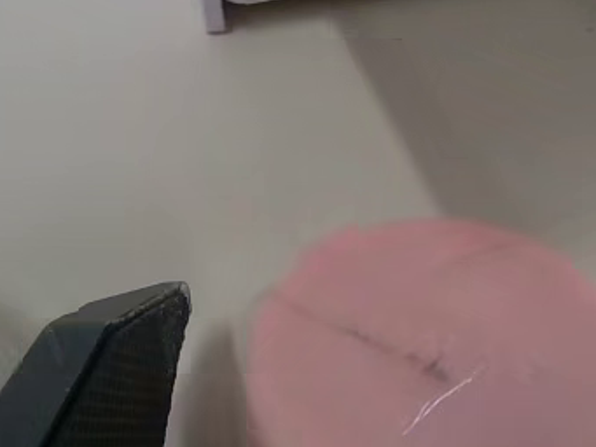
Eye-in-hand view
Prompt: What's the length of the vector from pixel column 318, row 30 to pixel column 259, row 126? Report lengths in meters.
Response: 0.044

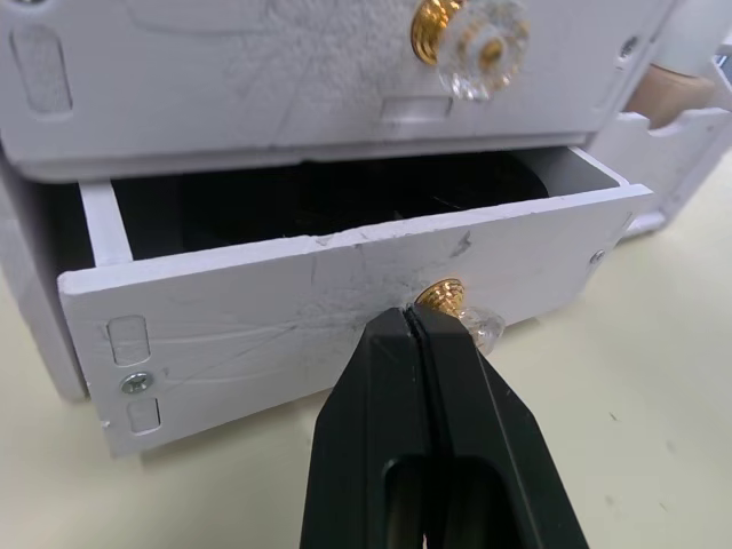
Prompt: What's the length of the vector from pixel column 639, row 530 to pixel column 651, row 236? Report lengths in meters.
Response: 0.173

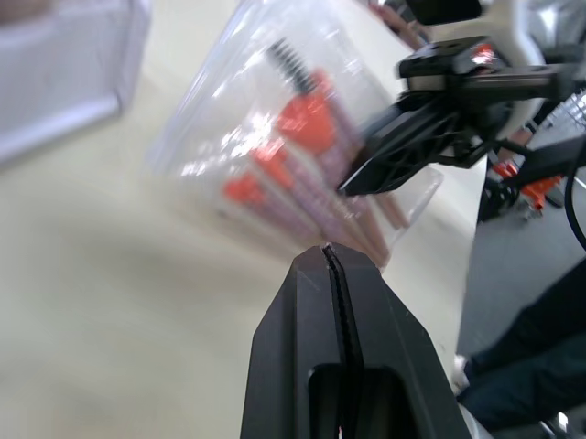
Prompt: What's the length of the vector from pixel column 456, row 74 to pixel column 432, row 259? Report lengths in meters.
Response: 0.146

